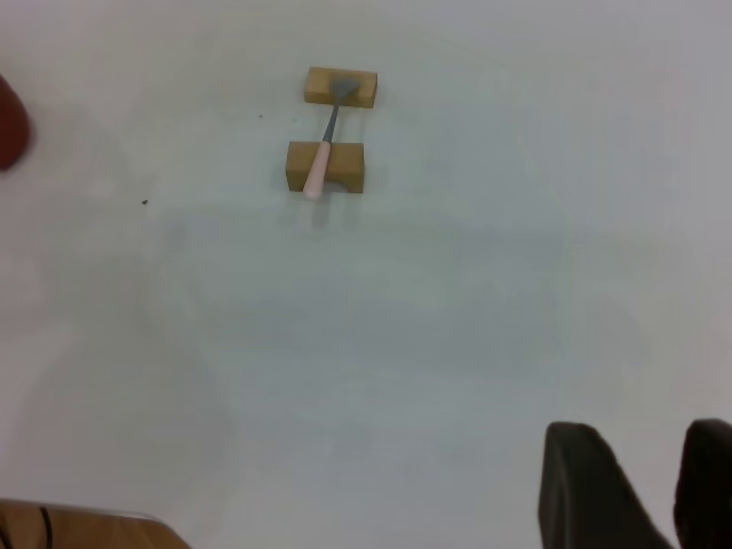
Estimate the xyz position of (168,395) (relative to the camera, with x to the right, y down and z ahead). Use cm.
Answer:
(-13.3, 8.0, 48.8)

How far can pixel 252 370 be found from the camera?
0.496 m

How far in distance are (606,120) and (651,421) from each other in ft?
0.879

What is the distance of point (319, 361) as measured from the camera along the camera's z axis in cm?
49.8

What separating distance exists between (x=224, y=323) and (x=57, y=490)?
15.4cm

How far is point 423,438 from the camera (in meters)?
0.471

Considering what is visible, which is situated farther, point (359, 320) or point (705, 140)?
point (705, 140)

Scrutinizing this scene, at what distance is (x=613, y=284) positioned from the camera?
527mm

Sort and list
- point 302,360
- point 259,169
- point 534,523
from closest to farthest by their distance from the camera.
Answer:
1. point 534,523
2. point 302,360
3. point 259,169

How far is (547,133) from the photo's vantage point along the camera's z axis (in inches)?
23.60

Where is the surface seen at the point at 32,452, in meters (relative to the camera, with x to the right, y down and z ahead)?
(-0.218, 0.115, 0.469)

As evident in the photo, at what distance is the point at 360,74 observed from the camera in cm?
61.8

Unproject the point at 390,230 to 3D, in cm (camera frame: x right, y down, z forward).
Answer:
(2.4, -4.0, 55.3)

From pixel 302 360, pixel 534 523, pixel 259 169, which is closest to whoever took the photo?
pixel 534 523

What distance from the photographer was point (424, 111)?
24.15 inches

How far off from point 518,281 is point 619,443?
134 millimetres

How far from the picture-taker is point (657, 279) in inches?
20.81

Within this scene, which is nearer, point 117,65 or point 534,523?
point 534,523

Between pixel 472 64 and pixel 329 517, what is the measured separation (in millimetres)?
418

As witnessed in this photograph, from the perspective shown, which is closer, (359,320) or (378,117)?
(359,320)

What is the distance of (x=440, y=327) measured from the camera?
0.511 metres

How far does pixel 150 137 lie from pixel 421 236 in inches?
9.84

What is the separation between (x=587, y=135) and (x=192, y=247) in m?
0.343
